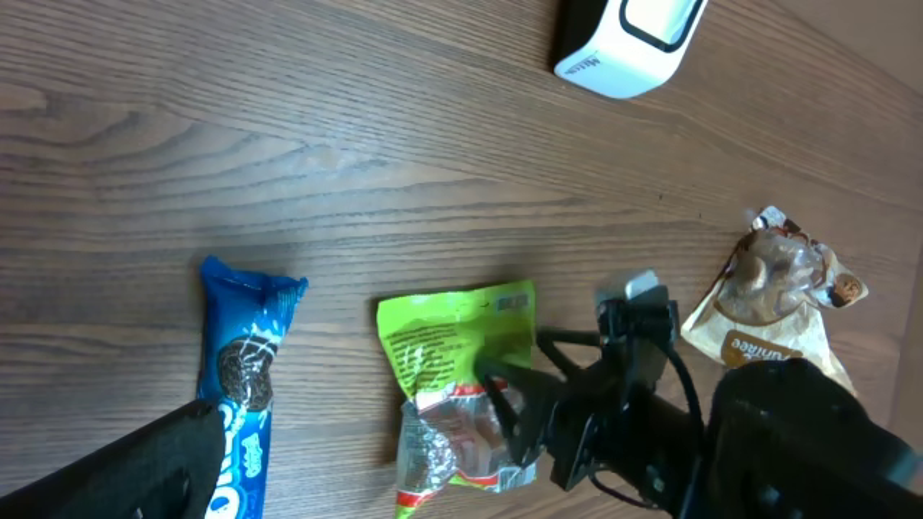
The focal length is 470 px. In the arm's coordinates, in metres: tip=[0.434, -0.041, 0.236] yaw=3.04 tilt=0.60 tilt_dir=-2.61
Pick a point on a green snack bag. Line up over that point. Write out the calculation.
Green snack bag: at (443, 326)
Where the gripper would land: (286, 278)
Error right in the picture ≈ 0.117 m
Error up in the picture ≈ -0.048 m
Picture right, in the arm's axes = (cos(yaw), sin(yaw)) = (cos(3.04), sin(3.04)) = (-0.995, 0.101)
Picture up, in the arm's axes = (-sin(yaw), cos(yaw)) = (-0.101, -0.995)
Move = error right × picture right + error up × picture up = 0.117 × (-0.995, 0.101) + (-0.048) × (-0.101, -0.995) = (-0.112, 0.060) m
Goal = tip + move = (0.434, -0.041) + (-0.112, 0.060) = (0.322, 0.019) m
Length of the move = √((-0.112)² + 0.060²) = 0.127 m
Lined up before the move (within 0.02 m)? 0.127 ≥ 0.02, so no
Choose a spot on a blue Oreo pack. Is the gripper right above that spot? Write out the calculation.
Blue Oreo pack: at (254, 297)
Where the gripper would land: (286, 278)
Error right in the picture ≈ -0.019 m
Error up in the picture ≈ -0.009 m
Picture right, in the arm's axes = (cos(yaw), sin(yaw)) = (cos(3.04), sin(3.04)) = (-0.995, 0.101)
Picture up, in the arm's axes = (-sin(yaw), cos(yaw)) = (-0.101, -0.995)
Move = error right × picture right + error up × picture up = -0.019 × (-0.995, 0.101) + (-0.009) × (-0.101, -0.995) = (0.020, 0.007) m
Goal = tip + move = (0.434, -0.041) + (0.020, 0.007) = (0.454, -0.034) m
Length of the move = √(0.020² + 0.007²) = 0.021 m
Lined up (within 0.02 m)? 0.021 ≥ 0.02, so no
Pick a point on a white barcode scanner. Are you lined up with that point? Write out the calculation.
White barcode scanner: at (623, 36)
Where the gripper would land: (286, 278)
Error right in the picture ≈ 0.231 m
Error up in the picture ≈ 0.169 m
Picture right, in the arm's axes = (cos(yaw), sin(yaw)) = (cos(3.04), sin(3.04)) = (-0.995, 0.101)
Picture up, in the arm's axes = (-sin(yaw), cos(yaw)) = (-0.101, -0.995)
Move = error right × picture right + error up × picture up = 0.231 × (-0.995, 0.101) + 0.169 × (-0.101, -0.995) = (-0.247, -0.145) m
Goal = tip + move = (0.434, -0.041) + (-0.247, -0.145) = (0.187, -0.186) m
Length of the move = √((-0.247)² + (-0.145)²) = 0.286 m
Lined up (within 0.02 m)? 0.286 ≥ 0.02, so no
